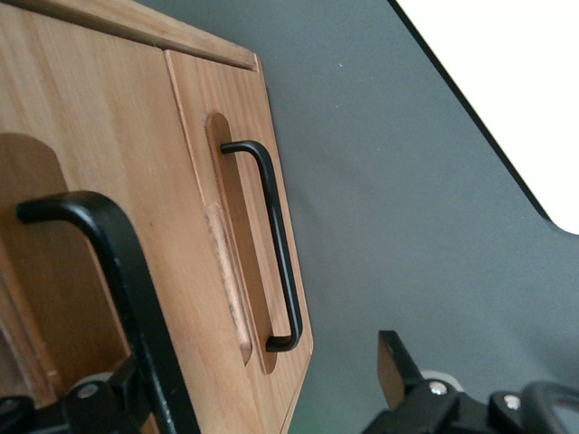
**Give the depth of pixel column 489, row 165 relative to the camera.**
32.3 centimetres

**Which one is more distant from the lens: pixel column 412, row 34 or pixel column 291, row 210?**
Pixel column 291, row 210

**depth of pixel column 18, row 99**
11.7 centimetres

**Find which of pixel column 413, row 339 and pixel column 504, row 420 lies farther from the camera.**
Pixel column 413, row 339

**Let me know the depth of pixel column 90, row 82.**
14.7 centimetres

